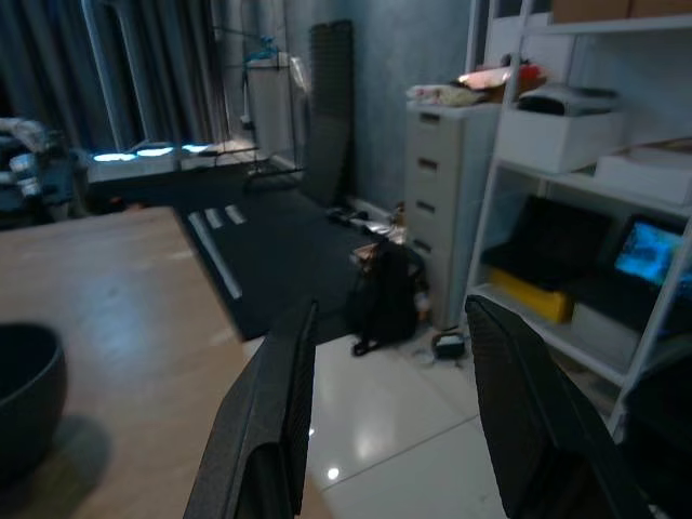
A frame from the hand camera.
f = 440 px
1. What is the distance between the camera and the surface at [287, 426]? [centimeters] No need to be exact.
About 7 centimeters from the camera.
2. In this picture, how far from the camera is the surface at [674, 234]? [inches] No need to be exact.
The depth is 44 inches.
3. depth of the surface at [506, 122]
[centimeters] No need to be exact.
That's 118 centimeters.
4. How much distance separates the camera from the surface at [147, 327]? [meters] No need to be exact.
It's roughly 0.42 meters from the lens.
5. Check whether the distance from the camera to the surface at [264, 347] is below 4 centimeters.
no
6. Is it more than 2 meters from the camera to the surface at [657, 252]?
no
